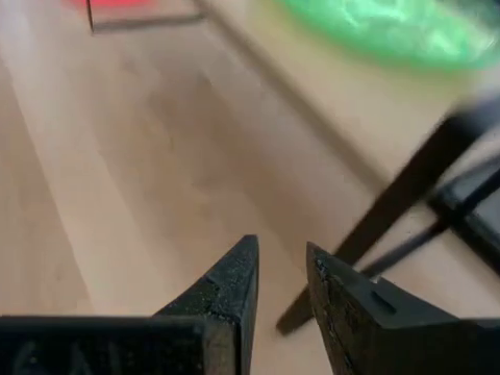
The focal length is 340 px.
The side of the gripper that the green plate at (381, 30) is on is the right.
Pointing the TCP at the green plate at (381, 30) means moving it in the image up.
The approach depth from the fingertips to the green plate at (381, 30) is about 89 millimeters.
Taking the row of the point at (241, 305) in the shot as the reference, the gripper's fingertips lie above it.
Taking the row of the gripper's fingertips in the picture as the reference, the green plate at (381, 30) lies above it.
